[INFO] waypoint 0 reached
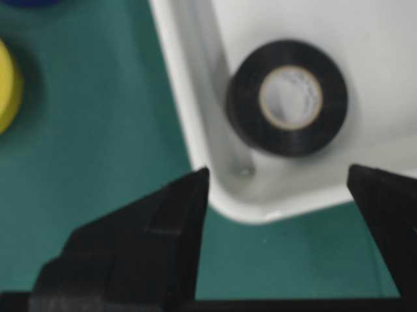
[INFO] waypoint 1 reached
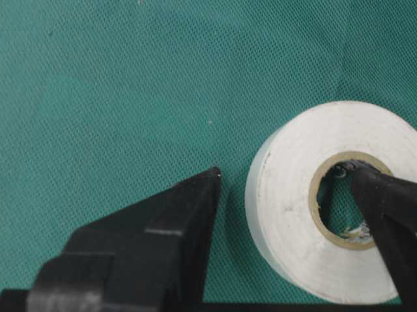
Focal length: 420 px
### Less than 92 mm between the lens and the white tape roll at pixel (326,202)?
No

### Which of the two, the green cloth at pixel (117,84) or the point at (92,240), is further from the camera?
green cloth at pixel (117,84)

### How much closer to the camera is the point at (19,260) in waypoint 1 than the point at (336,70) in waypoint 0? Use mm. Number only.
102

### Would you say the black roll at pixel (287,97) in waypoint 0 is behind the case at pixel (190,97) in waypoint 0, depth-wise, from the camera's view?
Yes

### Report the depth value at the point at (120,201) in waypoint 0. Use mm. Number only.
255

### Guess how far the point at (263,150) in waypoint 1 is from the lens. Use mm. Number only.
157

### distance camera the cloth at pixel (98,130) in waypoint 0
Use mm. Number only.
256

